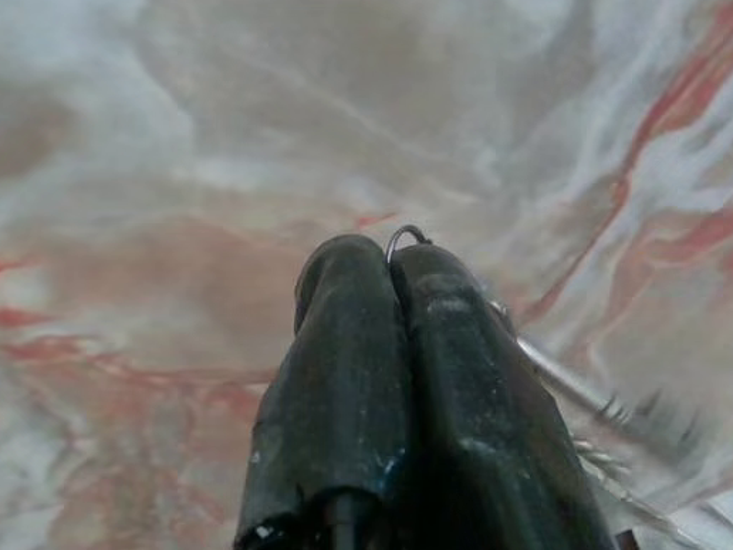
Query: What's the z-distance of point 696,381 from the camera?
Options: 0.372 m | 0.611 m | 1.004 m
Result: 0.372 m
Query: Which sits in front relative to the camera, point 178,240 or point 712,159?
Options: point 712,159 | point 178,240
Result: point 178,240
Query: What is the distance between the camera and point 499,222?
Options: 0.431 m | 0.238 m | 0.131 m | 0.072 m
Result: 0.238 m
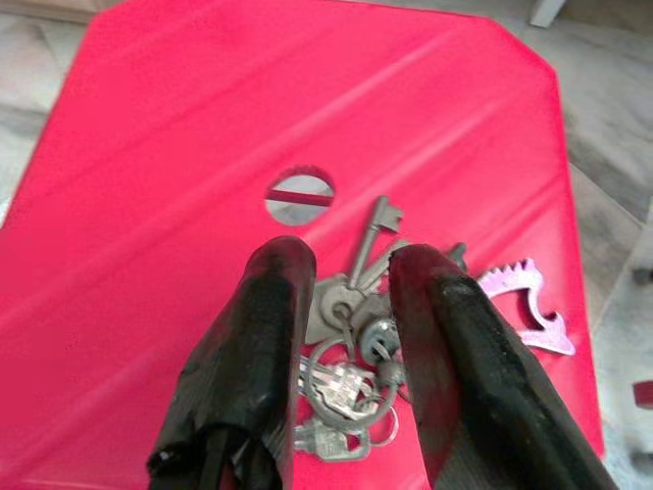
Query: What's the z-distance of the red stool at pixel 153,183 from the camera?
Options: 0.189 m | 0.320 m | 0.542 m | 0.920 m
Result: 0.189 m
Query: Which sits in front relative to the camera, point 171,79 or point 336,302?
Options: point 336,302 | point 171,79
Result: point 336,302
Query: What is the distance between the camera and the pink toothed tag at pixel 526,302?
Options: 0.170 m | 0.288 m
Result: 0.170 m
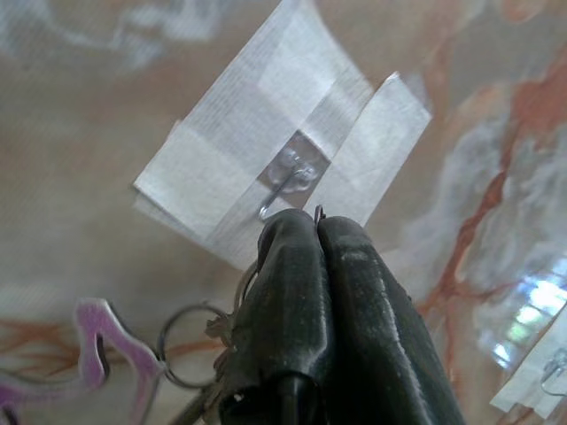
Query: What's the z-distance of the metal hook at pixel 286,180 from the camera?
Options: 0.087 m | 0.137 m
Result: 0.137 m
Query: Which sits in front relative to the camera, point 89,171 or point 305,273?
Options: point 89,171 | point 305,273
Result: point 305,273
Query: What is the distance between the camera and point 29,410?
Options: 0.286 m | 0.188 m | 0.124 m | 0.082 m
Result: 0.124 m
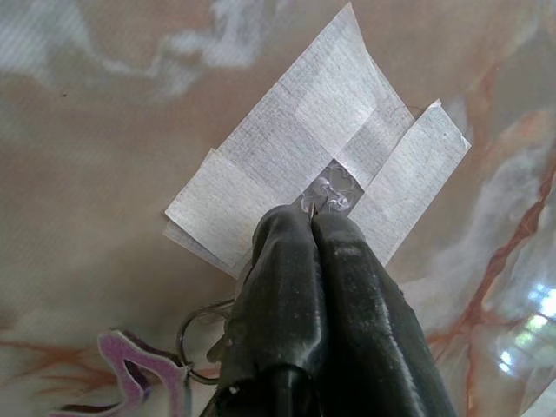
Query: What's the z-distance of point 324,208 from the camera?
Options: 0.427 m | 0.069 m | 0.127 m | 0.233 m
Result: 0.127 m
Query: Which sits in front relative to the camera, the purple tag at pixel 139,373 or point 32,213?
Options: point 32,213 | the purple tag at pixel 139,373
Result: point 32,213
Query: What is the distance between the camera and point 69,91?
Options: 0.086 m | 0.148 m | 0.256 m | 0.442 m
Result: 0.086 m
